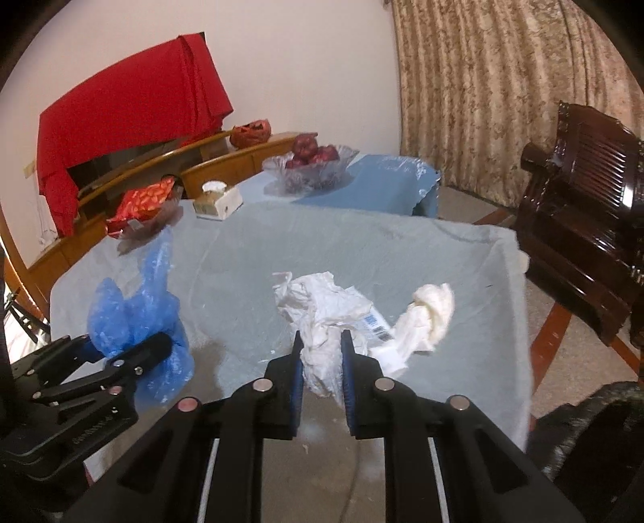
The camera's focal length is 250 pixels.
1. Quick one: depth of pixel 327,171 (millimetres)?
569 millimetres or so.
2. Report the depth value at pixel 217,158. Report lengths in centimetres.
About 112.5 centimetres.
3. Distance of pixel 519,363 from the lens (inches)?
About 6.4 inches from the camera.
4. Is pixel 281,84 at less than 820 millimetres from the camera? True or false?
False
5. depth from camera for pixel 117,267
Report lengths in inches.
Roughly 18.6 inches from the viewpoint.
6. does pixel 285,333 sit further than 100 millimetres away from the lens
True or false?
True
